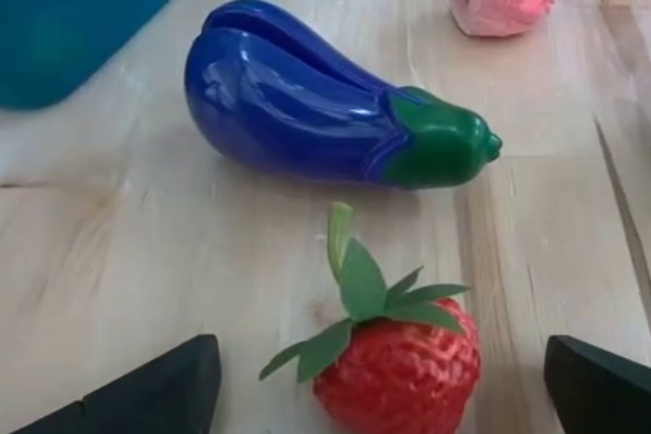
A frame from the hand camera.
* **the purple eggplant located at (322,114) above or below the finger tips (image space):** above
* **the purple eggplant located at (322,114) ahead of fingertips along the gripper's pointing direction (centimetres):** 1.9
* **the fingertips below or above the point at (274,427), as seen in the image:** above
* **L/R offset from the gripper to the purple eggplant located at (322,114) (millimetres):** left by 17
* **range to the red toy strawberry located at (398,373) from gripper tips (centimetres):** 2.5
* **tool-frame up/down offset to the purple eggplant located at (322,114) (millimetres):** up by 50
